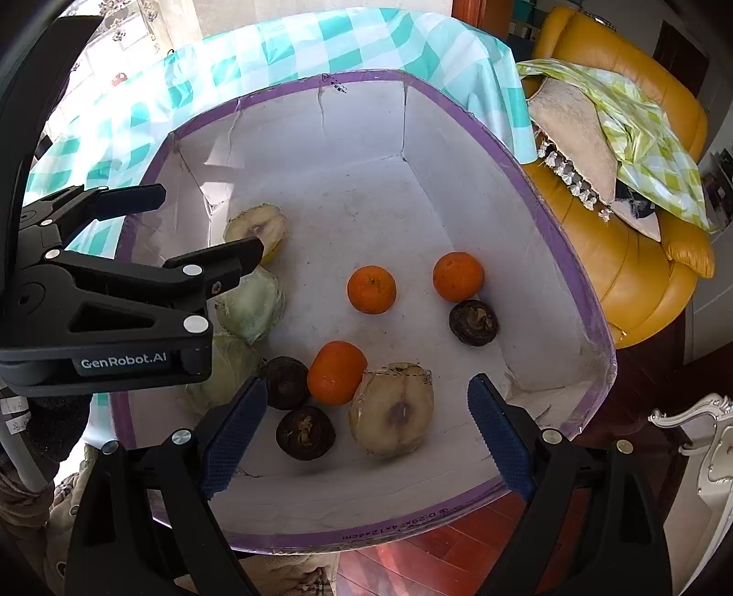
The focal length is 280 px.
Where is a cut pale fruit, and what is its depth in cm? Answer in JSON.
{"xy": [392, 415], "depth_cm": 16.2}
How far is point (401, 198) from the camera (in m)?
0.28
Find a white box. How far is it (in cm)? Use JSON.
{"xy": [541, 239], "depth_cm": 13.6}
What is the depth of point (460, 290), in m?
0.21
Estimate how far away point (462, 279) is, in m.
0.20
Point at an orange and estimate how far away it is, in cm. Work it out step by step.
Location: (336, 372)
Opposite edges: (321, 402), (350, 343)
Span in pixels = √((350 − 321)² + (402 − 343)²) = 66 px
Physical span ≈ 4.4 cm
Distance from the camera = focal length × physical span ÷ span in pixels = 280 × 4.4 ÷ 66 = 18.7 cm
